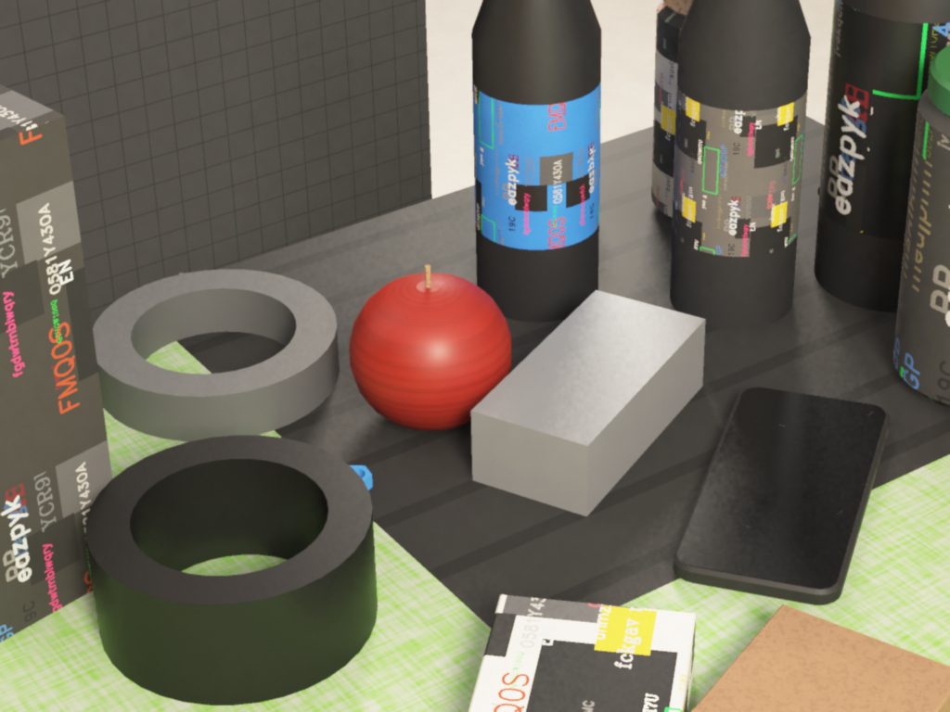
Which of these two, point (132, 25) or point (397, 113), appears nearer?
point (132, 25)

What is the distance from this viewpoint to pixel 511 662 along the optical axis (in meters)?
0.770

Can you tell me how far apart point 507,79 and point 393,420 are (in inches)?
6.47

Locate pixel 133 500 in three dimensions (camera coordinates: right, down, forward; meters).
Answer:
(-0.133, 0.056, 0.826)

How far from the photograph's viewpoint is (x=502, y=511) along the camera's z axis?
0.896m

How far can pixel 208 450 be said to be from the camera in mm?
854

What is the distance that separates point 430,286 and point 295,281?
4.49 inches

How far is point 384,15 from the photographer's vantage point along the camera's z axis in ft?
4.899

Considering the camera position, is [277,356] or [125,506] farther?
[277,356]

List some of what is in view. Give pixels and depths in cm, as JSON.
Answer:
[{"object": "phone", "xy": [784, 497], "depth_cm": 88.7}, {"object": "block", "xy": [587, 401], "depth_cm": 90.1}]

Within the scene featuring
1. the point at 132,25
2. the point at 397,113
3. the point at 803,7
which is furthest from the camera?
the point at 803,7

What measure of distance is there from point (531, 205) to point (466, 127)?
2.363 m

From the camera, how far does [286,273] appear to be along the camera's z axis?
107.2 centimetres

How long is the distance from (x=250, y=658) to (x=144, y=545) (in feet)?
0.262

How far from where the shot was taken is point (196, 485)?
0.850m

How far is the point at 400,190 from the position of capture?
1.571 meters

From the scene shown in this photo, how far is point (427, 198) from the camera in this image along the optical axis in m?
1.590

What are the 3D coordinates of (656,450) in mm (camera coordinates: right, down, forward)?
(79, 41, 932)
